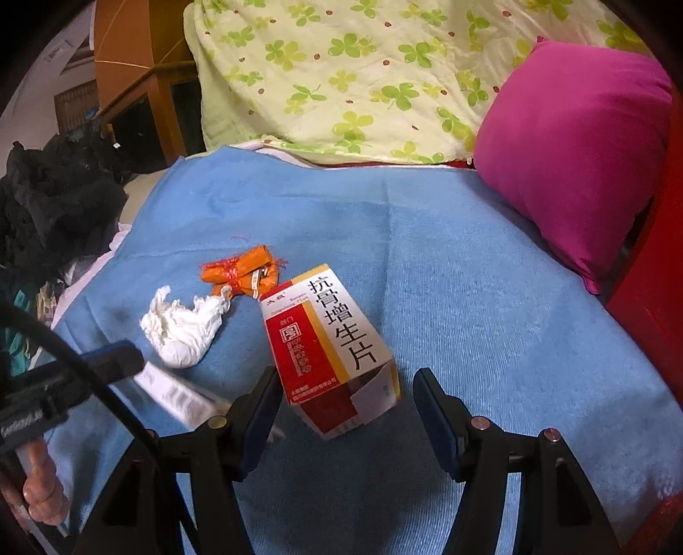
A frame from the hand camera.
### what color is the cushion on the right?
Magenta pink

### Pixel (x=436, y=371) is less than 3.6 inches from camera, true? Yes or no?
No.

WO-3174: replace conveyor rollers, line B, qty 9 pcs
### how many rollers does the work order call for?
It calls for 9 pcs.

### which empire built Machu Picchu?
The Inca Empire built Machu Picchu in the 15th century.

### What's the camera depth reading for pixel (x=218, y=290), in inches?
8.2 inches.

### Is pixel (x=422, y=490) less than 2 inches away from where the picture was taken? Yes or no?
No.

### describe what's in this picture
A gripper is over a blue cloth holding a red and white carton with Chinese text, a crumpled white item and an orange bundle, with a pink cushion and a clover-print fabric behind.

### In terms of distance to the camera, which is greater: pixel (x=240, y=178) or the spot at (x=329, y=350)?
Pixel (x=240, y=178).

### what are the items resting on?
A blue cloth

